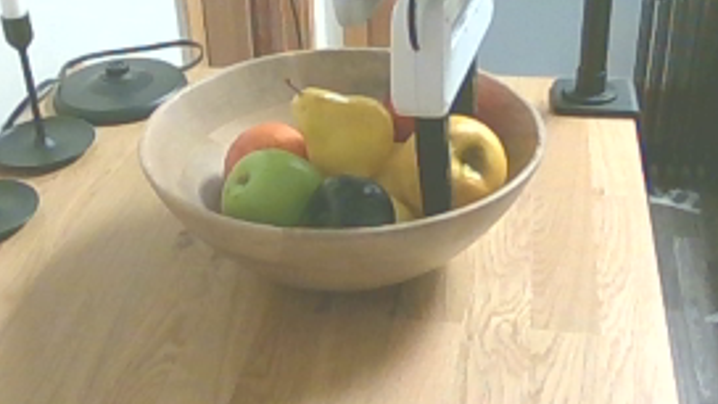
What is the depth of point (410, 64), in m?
0.651
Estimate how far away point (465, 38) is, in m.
0.711
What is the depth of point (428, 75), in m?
0.650
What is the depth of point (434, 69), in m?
0.648
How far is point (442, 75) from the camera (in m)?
0.648
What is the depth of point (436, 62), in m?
0.645
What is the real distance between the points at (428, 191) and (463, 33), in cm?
11.7
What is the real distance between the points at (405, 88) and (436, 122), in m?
0.058
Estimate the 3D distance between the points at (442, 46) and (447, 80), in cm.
2.6
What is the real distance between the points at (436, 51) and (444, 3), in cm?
3.0
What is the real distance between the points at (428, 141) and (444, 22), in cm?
10.3
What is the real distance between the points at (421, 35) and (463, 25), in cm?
6.9
